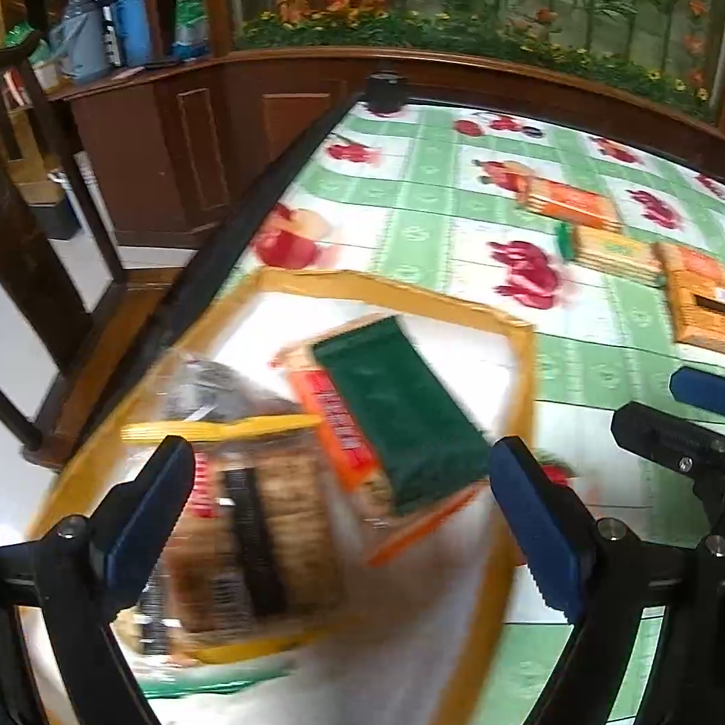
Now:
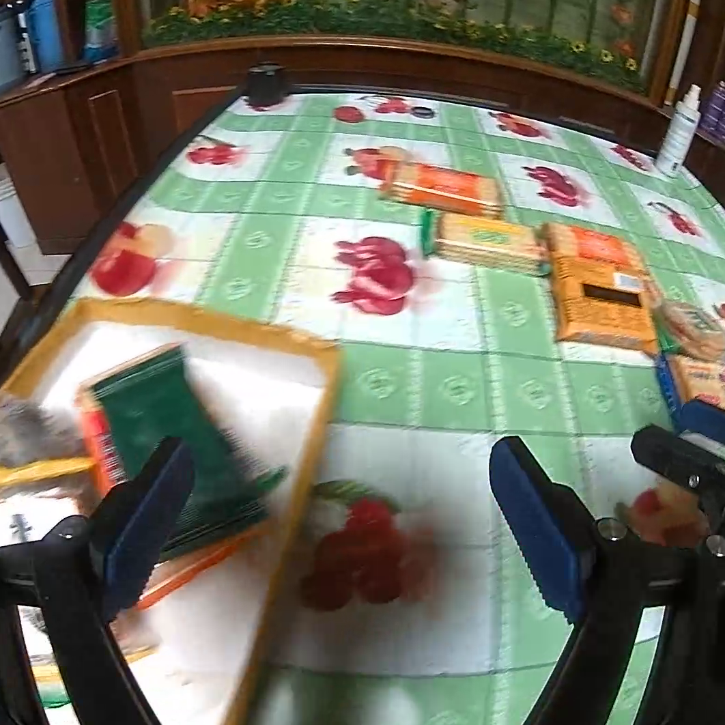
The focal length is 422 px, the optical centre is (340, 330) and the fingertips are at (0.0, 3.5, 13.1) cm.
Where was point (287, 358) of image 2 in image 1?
[483, 334]
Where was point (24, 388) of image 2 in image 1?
[200, 349]
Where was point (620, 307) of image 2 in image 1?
[722, 317]
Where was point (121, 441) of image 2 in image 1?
[351, 399]
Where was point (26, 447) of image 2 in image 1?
[234, 402]
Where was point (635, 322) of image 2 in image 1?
out of view
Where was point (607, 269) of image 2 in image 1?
[710, 284]
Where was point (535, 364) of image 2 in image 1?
[661, 360]
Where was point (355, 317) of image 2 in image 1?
[517, 309]
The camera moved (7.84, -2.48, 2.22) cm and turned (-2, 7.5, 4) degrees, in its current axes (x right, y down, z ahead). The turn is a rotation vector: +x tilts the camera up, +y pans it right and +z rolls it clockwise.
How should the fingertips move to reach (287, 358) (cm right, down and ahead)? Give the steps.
Match in image 1: (483, 334)
Lens distortion: small
With the camera's turn undone = (483, 334) rotated by (2, -7.5, -4) degrees = (423, 312)
Disparity in x = 423 - 287 = 136 px
Pixels from centre = 423 - 340 = 83 px
Depth = (focal length * move right - pixels from centre * move ahead) / disparity = (422 * 7.84 - 83 * 2.22) / 136 = (3308.48 - 184.26) / 136 = 3124.22 / 136 = 23.0 cm
Right of the camera = (x - centre x) * depth / focal length = (287 - 340) * 23.0 / 422 = -2.9 cm
Down from the camera = (y - centre y) * depth / focal length = (358 - 330) * 23.0 / 422 = 1.5 cm
Offset = (right, down, depth) - fingertips = (-2.9, 1.5, 23.0) - (0.0, 3.5, 13.1) = (-2.9, -2.0, 9.9) cm
If I closed now, would that point be between the fingertips? no
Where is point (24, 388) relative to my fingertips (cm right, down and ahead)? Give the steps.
Match in image 1: (200, 349)
Lens distortion: too large to triangulate
Depth by eye ~ 20.0 cm
Right of the camera ~ -19.1 cm
Down from the camera ~ 3.5 cm
Offset = (right, down, depth) - fingertips = (-19.1, 3.5, 20.0) - (0.0, 3.5, 13.1) = (-19.1, 0.0, 6.9) cm
If I closed now, would that point be between the fingertips? no
